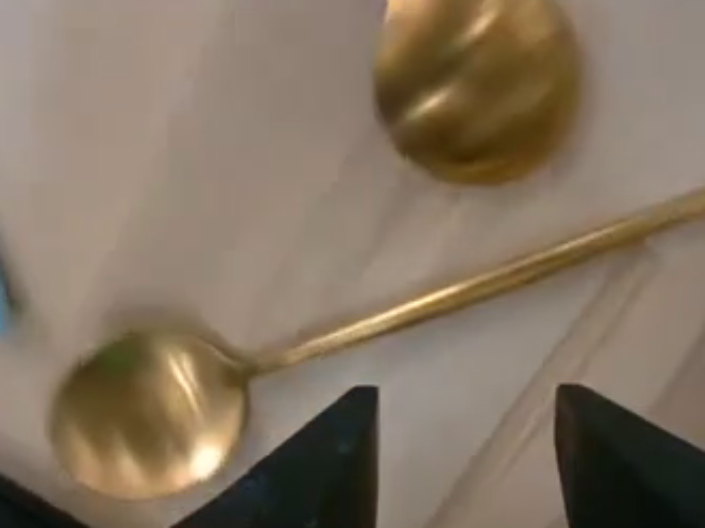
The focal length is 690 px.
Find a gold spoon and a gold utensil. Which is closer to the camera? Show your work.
Gold spoon: at (479, 56), depth ≈ 16.1 cm
Gold utensil: at (152, 398), depth ≈ 19.2 cm
Comparison: 16.1 < 19.2
Closer: gold spoon
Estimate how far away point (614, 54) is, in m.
0.16
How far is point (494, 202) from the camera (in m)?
0.17
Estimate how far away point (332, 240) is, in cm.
18.0
